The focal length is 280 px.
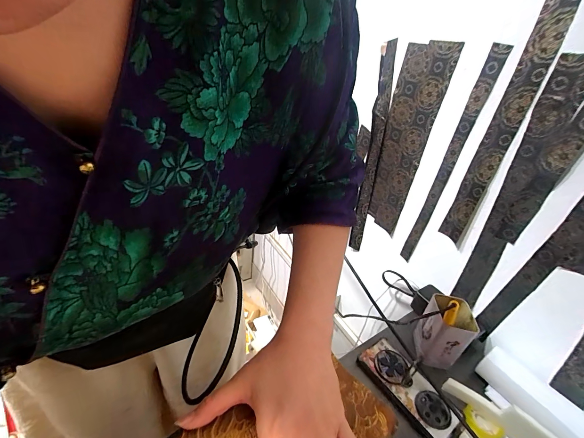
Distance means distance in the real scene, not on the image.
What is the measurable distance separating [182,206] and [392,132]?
567 millimetres

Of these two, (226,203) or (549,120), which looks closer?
(226,203)

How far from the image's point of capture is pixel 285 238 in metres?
1.203

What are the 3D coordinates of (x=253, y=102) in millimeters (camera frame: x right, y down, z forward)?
(-30, -90, 219)

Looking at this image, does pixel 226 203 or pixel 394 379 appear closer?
pixel 226 203

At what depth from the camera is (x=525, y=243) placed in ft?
1.541

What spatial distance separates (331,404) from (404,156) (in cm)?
53.7

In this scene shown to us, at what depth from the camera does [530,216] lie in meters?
0.456

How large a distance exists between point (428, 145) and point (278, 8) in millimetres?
490

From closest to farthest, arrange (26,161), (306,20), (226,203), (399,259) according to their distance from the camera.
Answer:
1. (26,161)
2. (306,20)
3. (226,203)
4. (399,259)

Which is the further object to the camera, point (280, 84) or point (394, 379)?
point (394, 379)

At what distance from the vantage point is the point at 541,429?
0.372 m

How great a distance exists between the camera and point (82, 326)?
0.224 meters

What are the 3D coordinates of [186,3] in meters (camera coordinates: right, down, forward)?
(-0.060, -0.123, 0.161)

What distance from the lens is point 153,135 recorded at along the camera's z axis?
18.3 centimetres

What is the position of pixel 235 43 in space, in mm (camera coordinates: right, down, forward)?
(-38, -119, 191)

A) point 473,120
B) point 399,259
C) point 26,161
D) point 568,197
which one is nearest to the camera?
point 26,161

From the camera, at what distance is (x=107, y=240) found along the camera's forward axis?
207mm

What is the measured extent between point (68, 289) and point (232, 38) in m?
0.214

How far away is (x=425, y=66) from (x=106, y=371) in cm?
78.7

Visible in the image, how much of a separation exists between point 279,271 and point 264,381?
1.041m

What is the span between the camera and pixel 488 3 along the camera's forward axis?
1.507 feet

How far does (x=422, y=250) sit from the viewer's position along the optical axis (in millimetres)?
637
